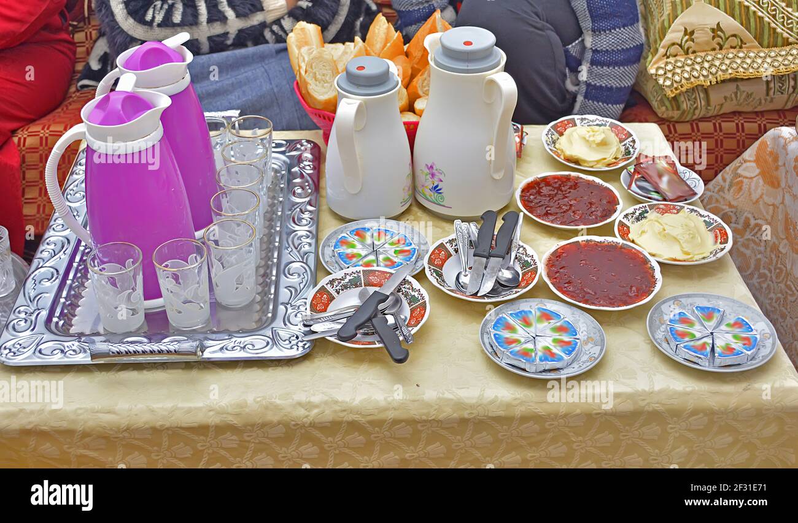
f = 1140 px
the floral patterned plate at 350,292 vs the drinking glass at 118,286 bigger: the floral patterned plate
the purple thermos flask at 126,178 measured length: 27 cm
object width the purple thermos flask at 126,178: 15 cm
